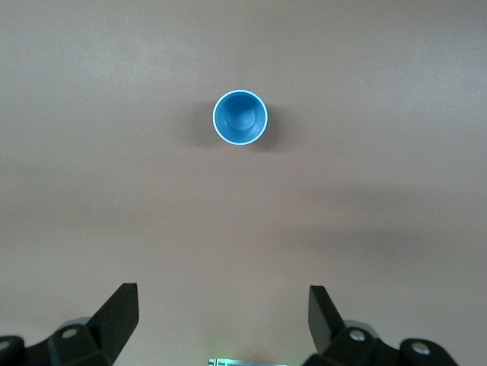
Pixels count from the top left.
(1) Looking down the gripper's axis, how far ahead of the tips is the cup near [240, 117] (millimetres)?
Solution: 381
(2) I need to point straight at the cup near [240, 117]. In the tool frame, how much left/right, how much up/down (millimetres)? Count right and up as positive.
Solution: (5, 136)
